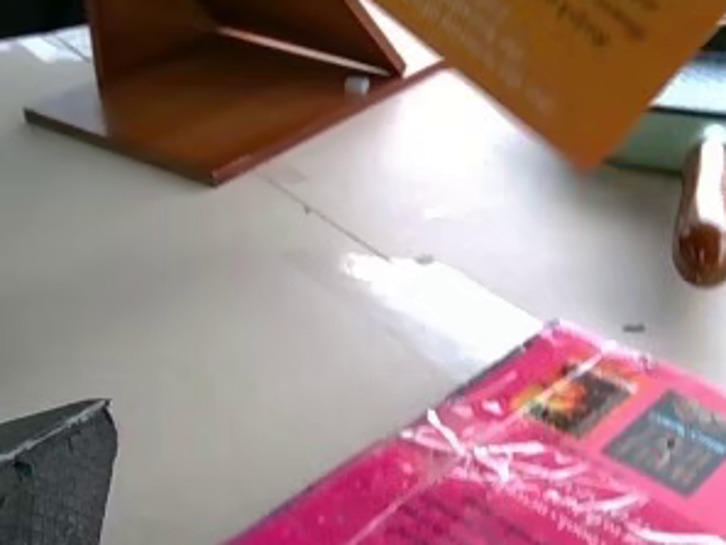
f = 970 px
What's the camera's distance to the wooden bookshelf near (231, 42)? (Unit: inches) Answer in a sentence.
Its depth is about 28.3 inches.

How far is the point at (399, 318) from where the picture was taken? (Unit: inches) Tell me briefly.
Approximately 16.7 inches.

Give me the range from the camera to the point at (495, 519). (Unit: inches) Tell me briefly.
Looks like 11.4 inches.

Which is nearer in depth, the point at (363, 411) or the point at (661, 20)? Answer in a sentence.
The point at (661, 20) is in front.

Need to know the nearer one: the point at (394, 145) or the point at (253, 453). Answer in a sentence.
The point at (253, 453) is nearer the lens.

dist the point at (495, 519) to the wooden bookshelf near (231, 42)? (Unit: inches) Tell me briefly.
About 20.2 inches.

